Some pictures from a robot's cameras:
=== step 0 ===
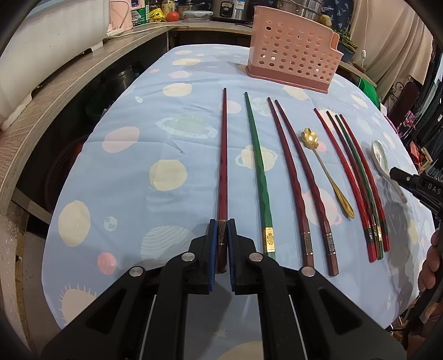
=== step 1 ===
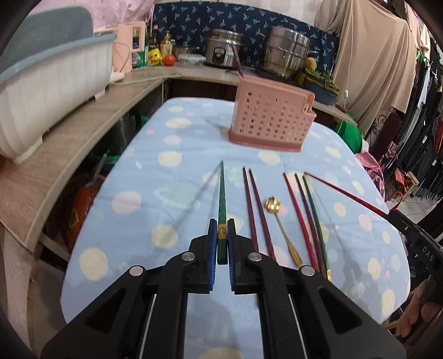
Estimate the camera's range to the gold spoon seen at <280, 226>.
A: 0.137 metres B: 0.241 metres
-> B
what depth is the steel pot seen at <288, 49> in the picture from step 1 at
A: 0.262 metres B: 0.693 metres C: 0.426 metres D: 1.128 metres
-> B
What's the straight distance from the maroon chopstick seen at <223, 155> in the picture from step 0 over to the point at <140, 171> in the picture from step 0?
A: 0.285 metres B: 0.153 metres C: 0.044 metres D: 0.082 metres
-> D
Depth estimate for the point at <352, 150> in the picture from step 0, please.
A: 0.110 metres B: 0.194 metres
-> B
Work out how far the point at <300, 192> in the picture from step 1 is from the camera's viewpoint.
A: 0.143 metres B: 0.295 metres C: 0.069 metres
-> B
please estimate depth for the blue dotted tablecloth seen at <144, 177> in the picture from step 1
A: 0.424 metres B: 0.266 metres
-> B
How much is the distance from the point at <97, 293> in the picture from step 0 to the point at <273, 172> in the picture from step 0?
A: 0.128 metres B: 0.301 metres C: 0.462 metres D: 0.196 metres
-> D
